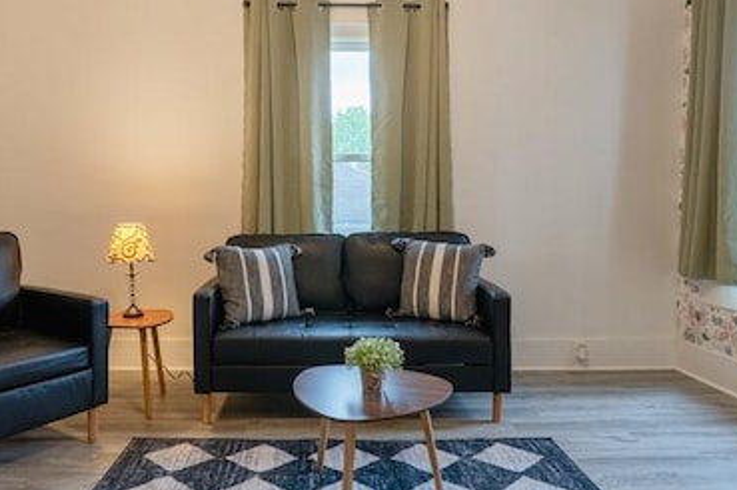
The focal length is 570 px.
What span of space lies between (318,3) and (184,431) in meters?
2.56

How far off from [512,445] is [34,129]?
3352 millimetres

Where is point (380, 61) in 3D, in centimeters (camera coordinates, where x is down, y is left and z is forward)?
(-116, -7, 352)

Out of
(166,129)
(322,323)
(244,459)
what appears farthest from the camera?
(166,129)

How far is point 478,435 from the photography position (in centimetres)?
279

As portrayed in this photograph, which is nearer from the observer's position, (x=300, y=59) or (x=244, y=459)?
(x=244, y=459)

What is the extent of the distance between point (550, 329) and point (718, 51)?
1921 mm

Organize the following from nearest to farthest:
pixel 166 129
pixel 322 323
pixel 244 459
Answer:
pixel 244 459, pixel 322 323, pixel 166 129

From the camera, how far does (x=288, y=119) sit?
3512 millimetres

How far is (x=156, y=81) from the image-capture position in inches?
140

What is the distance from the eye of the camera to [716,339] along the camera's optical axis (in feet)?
11.5

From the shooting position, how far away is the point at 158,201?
11.9 feet

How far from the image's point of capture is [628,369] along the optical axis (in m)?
3.82

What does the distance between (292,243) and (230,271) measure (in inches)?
19.3

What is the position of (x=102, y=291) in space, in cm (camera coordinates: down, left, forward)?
(29, 173, 368)

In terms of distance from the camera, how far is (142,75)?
3544 mm

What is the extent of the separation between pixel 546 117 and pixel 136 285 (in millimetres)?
2869

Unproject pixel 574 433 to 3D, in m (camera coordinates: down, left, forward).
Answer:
(0.88, -0.97, 2.84)

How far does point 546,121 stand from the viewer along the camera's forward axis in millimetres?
3703

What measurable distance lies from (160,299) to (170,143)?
1.01 m

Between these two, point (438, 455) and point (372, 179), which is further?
point (372, 179)

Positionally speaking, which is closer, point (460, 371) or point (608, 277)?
point (460, 371)

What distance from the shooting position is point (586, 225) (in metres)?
3.78
